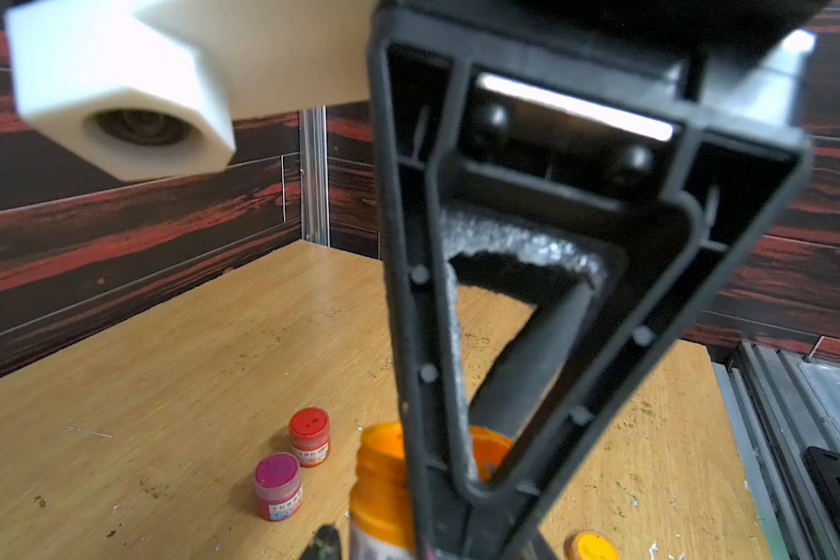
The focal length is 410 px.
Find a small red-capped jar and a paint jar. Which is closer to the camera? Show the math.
Small red-capped jar: at (309, 422), depth ≈ 34.0 cm
Paint jar: at (276, 473), depth ≈ 29.5 cm
Compare the depths: 29.5 < 34.0
Closer: paint jar
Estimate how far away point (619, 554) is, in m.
0.305
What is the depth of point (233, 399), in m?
0.404
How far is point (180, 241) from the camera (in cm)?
55.3
